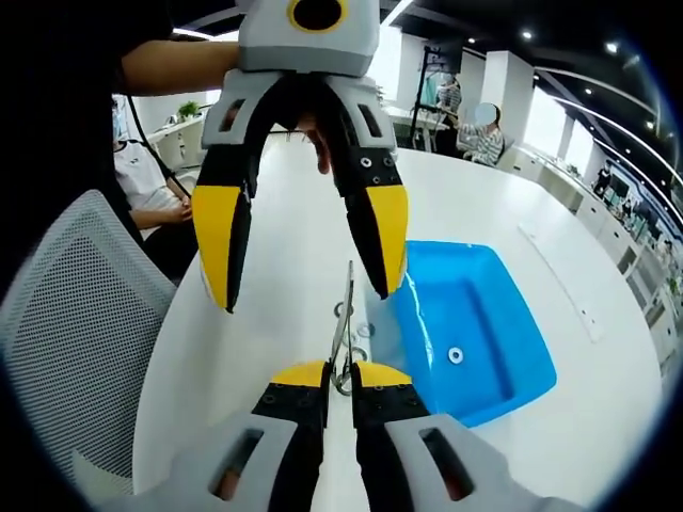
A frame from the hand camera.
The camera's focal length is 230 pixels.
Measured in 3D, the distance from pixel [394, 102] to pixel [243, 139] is 4.30 meters.
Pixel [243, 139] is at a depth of 0.08 meters.
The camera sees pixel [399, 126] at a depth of 2.19 meters.
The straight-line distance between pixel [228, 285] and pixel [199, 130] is 3.56 meters.
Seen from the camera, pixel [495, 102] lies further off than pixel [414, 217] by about 2.12 meters.
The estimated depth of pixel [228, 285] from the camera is 0.08 meters.
